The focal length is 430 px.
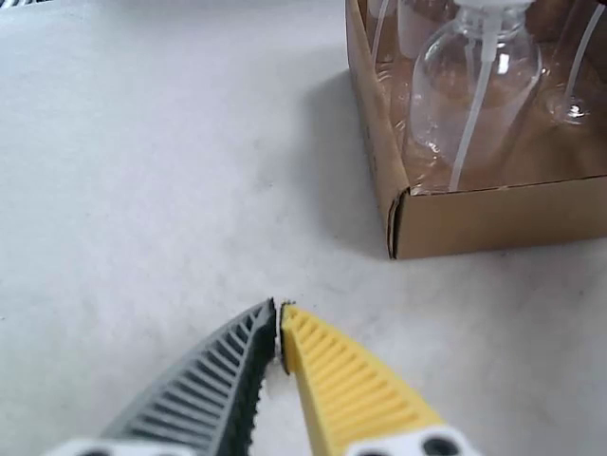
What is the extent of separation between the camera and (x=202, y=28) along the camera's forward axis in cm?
36.1

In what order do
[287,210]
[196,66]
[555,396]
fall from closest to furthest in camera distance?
1. [555,396]
2. [287,210]
3. [196,66]

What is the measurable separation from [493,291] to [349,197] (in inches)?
3.49

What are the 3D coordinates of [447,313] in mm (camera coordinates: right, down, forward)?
(65, 38, 197)

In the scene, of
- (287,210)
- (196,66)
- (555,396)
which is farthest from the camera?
(196,66)

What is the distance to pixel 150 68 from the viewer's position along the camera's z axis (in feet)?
1.11

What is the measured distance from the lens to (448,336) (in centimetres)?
19.1

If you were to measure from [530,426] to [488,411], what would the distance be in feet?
0.05

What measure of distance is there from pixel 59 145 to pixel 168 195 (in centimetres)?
10.3

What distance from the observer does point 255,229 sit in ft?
0.78

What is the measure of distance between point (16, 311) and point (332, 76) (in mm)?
240

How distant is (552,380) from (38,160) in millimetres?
325

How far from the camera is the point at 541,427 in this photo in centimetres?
16.5

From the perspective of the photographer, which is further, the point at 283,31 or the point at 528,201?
the point at 283,31

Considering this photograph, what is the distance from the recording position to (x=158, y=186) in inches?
10.45

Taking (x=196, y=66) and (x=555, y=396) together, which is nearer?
(x=555, y=396)

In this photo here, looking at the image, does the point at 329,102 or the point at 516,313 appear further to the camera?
the point at 329,102

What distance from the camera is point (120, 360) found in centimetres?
20.3

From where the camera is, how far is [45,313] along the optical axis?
0.22 metres

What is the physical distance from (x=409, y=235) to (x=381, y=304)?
3.6cm

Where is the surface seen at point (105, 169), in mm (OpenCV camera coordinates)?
(-130, -39, 280)

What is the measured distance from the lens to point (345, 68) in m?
0.30

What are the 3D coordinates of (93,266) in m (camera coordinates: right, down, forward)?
(-0.117, 0.021, 0.237)
